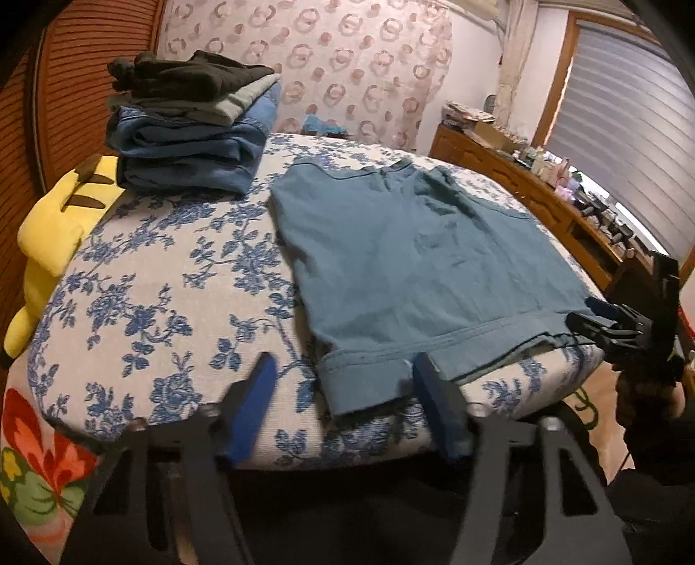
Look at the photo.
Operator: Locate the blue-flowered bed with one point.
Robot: column 152, row 269
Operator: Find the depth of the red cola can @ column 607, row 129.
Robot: There isn't a red cola can in this view.
